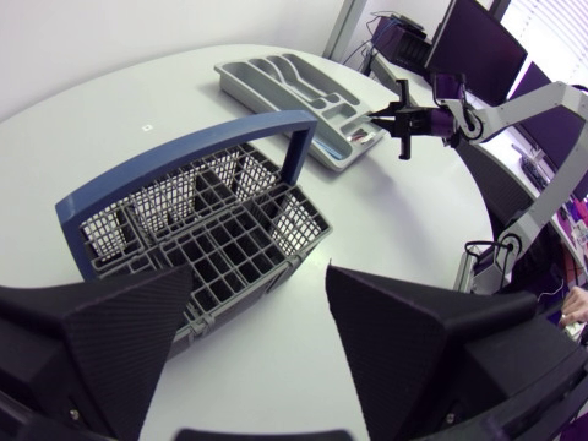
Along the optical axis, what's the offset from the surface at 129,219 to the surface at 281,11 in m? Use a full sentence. Subtracting the depth of the surface at 129,219 from that of the surface at 281,11 gives 0.618 metres.
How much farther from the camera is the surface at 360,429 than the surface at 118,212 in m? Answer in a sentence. The distance from the camera to the surface at 360,429 minus the distance to the surface at 118,212 comes out to 0.062 metres.
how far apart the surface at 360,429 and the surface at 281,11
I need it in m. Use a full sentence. A string stretched from the surface at 360,429 to the surface at 281,11 would measure 1.190 metres.
